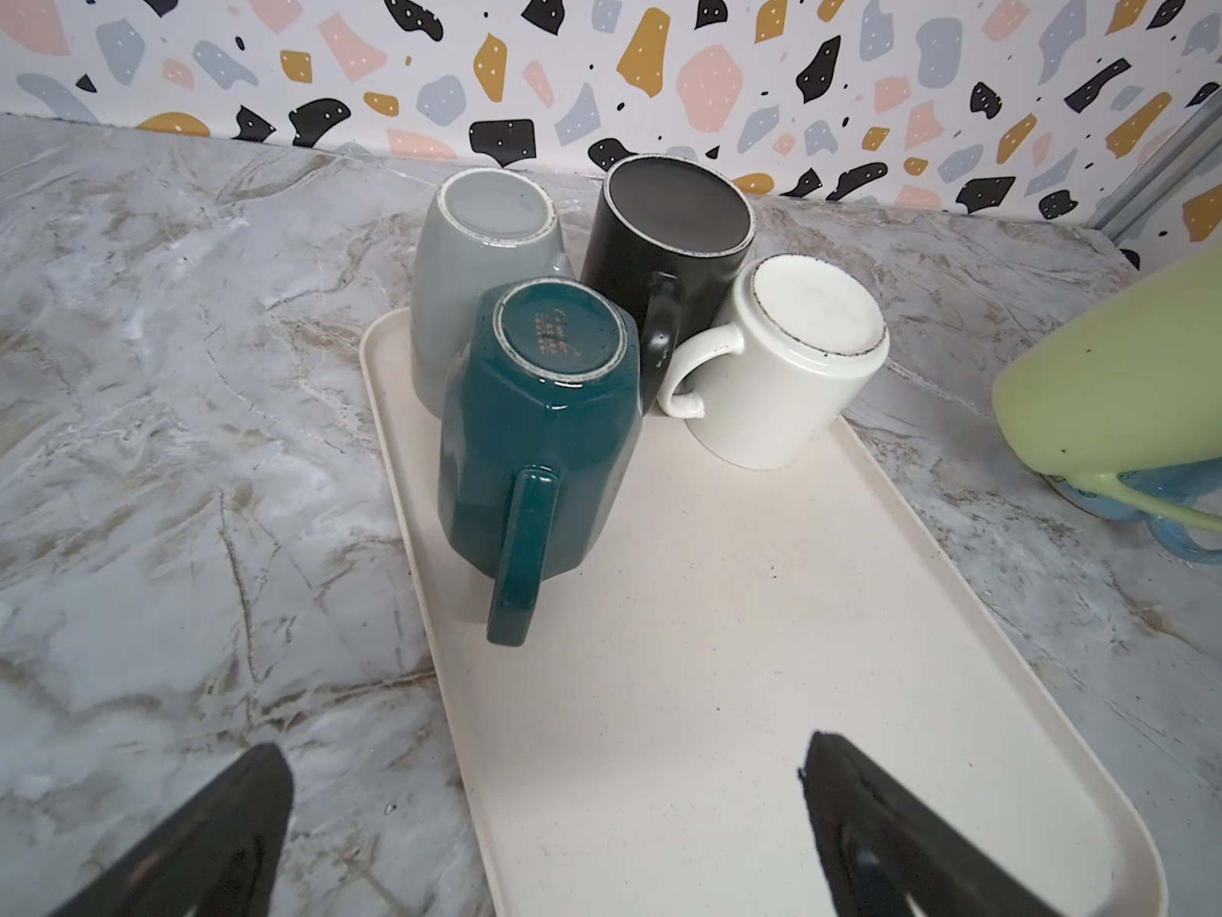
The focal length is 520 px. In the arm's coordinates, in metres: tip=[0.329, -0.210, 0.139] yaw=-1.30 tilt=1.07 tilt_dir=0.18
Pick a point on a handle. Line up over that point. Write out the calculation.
Handle: pixel (537, 486)
Spot straight below the gripper: (495, 810)
Error right in the image ≈ 0.001 m
Error up in the image ≈ 0.084 m
Image right, in the arm's axes = (cos(yaw), sin(yaw)) = (cos(-1.30), sin(-1.30)) = (0.267, -0.964)
Image up, in the arm's axes = (-sin(yaw), cos(yaw)) = (0.964, 0.267)
Move = error right × image right + error up × image up = 0.001 × (0.267, -0.964) + 0.084 × (0.964, 0.267) = (0.081, 0.021) m
New position = tip + move = (0.329, -0.210) + (0.081, 0.021) = (0.410, -0.189) m
Length of the move = √(0.081² + 0.021²) = 0.084 m
Lined up before moving (within 0.02 m)? 0.084 ≥ 0.02, so no
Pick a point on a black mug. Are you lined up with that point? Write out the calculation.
Black mug: pixel (676, 222)
Spot straight below the gripper: (495, 810)
Error right in the image ≈ 0.063 m
Error up in the image ≈ 0.217 m
Image right, in the arm's axes = (cos(yaw), sin(yaw)) = (cos(-1.30), sin(-1.30)) = (0.267, -0.964)
Image up, in the arm's axes = (-sin(yaw), cos(yaw)) = (0.964, 0.267)
Move = error right × image right + error up × image up = 0.063 × (0.267, -0.964) + 0.217 × (0.964, 0.267) = (0.226, -0.003) m
New position = tip + move = (0.329, -0.210) + (0.226, -0.003) = (0.555, -0.213) m
Length of the move = √(0.226² + (-0.003)²) = 0.226 m
Lined up (within 0.02 m)? 0.226 ≥ 0.02, so no
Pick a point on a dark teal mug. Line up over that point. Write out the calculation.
Dark teal mug: pixel (541, 412)
Spot straight below the gripper: (495, 810)
Error right in the image ≈ 0.000 m
Error up in the image ≈ 0.097 m
Image right, in the arm's axes = (cos(yaw), sin(yaw)) = (cos(-1.30), sin(-1.30)) = (0.267, -0.964)
Image up, in the arm's axes = (-sin(yaw), cos(yaw)) = (0.964, 0.267)
Move = error right × image right + error up × image up = 0.000 × (0.267, -0.964) + 0.097 × (0.964, 0.267) = (0.094, 0.026) m
New position = tip + move = (0.329, -0.210) + (0.094, 0.026) = (0.423, -0.184) m
Length of the move = √(0.094² + 0.026²) = 0.098 m
Lined up before moving (within 0.02 m)? 0.098 ≥ 0.02, so no
